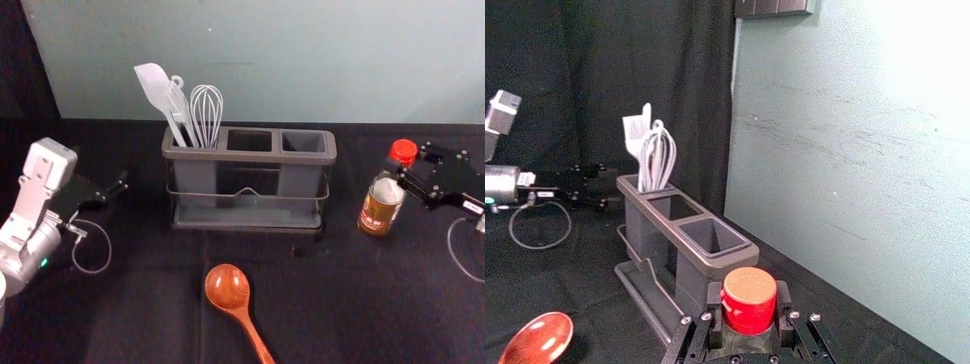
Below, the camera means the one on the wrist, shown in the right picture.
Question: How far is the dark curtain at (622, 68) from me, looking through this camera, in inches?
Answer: The dark curtain at (622, 68) sits about 34.3 inches away.

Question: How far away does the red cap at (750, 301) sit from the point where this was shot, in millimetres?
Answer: 132 millimetres from the camera.

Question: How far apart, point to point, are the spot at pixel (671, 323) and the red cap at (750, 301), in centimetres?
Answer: Just about 29.2 centimetres.

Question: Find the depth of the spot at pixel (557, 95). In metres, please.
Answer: Roughly 0.794 metres.

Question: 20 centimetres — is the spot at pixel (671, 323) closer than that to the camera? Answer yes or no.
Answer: No.

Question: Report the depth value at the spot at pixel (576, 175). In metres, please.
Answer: It's 0.500 metres away.

